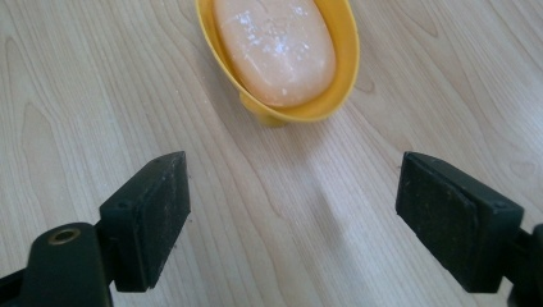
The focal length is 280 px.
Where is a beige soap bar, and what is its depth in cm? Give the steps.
Position in the image: (274, 31)
Endpoints: (228, 53), (333, 53)
Apparent span = 333 - 228 = 105 px
True span ≈ 5.6 cm
Depth = focal length · true span / apparent span = 280 · 5.6 / 105 = 14.9 cm
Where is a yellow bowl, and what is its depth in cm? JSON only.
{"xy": [318, 109], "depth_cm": 14.6}
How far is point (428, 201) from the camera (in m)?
0.082
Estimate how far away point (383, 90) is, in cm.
19.1
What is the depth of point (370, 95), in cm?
19.0
